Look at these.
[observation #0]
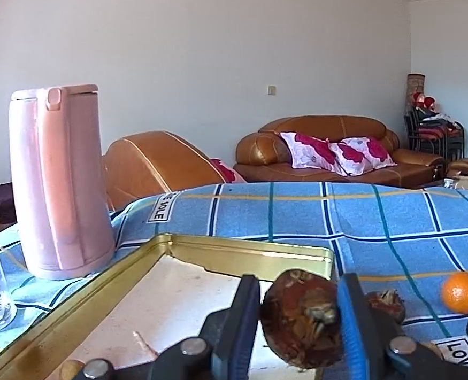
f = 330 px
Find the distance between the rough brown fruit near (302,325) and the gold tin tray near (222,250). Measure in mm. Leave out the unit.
243
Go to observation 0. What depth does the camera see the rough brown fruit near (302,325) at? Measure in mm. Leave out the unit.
106
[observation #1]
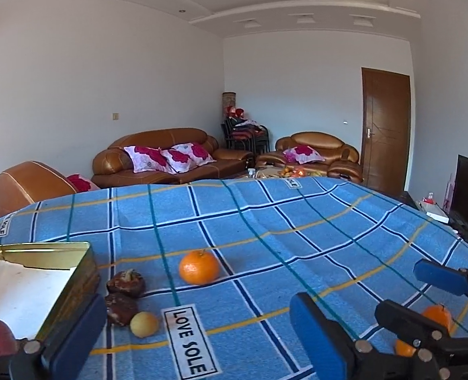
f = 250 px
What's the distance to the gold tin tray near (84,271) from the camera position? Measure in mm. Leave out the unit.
228
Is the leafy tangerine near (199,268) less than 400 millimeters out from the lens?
yes
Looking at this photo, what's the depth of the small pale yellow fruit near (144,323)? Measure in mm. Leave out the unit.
190
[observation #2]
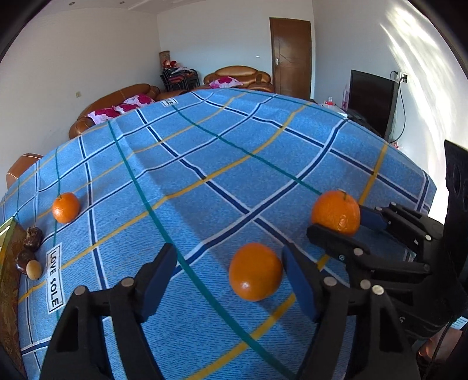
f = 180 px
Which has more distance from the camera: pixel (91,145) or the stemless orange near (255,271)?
pixel (91,145)
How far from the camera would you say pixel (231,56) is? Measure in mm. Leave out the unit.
2954
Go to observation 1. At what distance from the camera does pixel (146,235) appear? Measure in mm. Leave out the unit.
373
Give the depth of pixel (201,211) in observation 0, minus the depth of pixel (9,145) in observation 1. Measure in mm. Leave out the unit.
-1119
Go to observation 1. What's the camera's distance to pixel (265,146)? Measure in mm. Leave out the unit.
4322
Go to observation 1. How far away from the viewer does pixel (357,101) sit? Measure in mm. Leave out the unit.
3606
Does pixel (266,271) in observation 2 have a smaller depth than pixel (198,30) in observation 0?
yes
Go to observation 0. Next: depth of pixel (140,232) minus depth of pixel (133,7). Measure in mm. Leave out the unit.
-1725
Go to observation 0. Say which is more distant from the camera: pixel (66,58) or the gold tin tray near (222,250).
pixel (66,58)
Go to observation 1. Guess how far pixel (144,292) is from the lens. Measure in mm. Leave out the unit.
255
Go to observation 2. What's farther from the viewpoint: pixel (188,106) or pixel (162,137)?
pixel (188,106)
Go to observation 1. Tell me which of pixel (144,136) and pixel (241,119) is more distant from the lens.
pixel (241,119)
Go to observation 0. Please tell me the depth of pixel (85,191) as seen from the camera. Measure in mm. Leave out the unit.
368
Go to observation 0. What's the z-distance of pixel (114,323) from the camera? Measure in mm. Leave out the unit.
265
